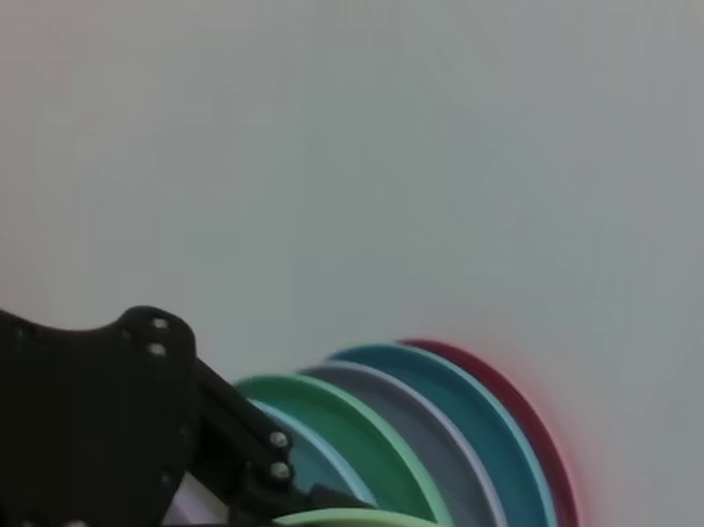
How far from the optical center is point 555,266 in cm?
49.6

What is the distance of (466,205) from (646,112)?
104 millimetres

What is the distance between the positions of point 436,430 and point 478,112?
16.2 centimetres

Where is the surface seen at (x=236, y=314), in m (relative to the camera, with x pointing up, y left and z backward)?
(-0.031, 0.070, -0.634)

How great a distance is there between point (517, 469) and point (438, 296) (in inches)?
4.27

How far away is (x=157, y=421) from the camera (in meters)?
0.254

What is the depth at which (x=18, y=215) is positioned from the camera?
75.0 cm

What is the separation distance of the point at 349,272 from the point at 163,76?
17.9 centimetres

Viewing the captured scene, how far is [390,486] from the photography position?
41.8cm

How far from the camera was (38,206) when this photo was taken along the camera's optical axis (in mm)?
734

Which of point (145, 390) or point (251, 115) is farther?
point (251, 115)

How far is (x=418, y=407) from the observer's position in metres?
0.462

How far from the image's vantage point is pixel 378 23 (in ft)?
1.795

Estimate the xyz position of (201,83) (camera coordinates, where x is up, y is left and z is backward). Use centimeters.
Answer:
(10.7, 8.9, -63.1)

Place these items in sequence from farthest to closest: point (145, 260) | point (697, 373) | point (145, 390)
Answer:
point (145, 260) > point (697, 373) > point (145, 390)

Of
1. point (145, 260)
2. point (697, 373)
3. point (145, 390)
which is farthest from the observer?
point (145, 260)

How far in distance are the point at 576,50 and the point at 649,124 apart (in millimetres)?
51

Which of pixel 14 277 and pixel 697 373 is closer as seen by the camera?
pixel 697 373

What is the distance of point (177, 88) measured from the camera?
0.643 m

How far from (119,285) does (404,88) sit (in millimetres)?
255

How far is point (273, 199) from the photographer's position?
0.606 metres

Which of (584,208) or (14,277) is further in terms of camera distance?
(14,277)

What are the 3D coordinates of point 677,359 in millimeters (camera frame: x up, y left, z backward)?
(-43, -146, -459)
